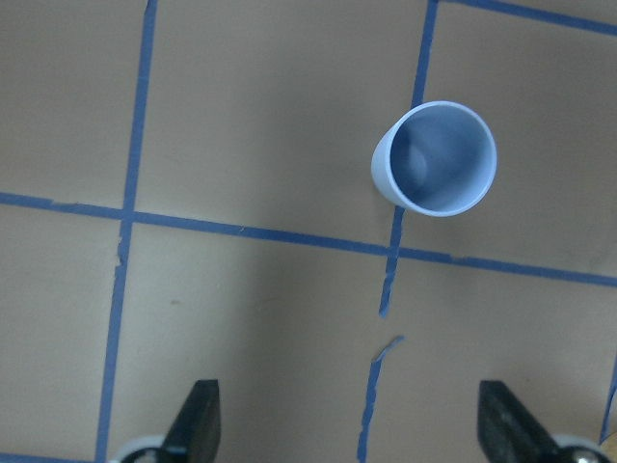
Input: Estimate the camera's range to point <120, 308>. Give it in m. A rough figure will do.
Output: roughly 0.41 metres
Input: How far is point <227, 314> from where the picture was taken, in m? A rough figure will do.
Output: roughly 0.41 metres
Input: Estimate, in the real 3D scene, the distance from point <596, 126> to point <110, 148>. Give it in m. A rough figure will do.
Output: roughly 0.45 metres
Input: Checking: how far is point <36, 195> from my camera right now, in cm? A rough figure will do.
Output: roughly 39 centimetres
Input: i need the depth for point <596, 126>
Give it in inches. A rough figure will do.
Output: roughly 17 inches
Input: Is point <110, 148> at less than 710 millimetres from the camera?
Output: yes
